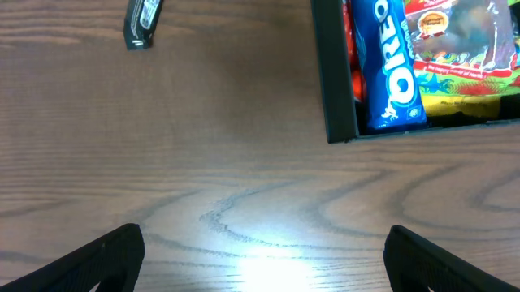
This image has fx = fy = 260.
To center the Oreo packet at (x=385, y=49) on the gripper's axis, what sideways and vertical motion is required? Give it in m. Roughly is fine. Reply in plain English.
It's 0.10 m to the right and 0.05 m up in the gripper's frame.

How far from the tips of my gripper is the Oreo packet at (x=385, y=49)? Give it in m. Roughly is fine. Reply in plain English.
It measures 0.19 m.

